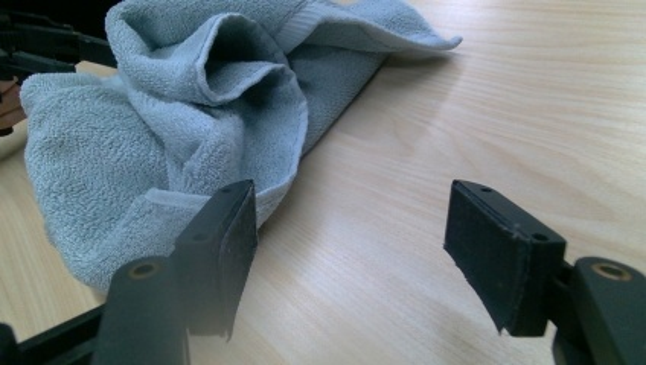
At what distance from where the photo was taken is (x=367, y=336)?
0.150 metres

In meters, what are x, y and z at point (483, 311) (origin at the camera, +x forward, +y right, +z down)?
(0.141, 0.069, 0.055)

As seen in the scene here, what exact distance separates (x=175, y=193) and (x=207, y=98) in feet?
0.181

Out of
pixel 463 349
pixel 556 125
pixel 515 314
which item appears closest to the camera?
pixel 515 314

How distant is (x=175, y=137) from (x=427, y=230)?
0.475ft

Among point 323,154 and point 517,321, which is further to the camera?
point 323,154

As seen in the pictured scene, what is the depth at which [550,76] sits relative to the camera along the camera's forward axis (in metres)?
0.205

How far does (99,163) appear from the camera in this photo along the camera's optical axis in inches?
7.22

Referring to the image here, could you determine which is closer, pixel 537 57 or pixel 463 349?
pixel 463 349

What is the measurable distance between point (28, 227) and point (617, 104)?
1.334 feet

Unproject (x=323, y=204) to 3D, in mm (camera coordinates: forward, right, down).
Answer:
(202, 1, 14)

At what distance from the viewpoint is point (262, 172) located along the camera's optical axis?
0.202m

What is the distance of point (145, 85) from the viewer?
0.192 m

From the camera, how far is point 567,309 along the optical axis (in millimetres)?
67

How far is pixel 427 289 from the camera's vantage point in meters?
0.155

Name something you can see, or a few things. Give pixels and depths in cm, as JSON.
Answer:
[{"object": "towel", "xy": [189, 114], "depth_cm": 18.3}]

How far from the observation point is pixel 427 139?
0.683ft
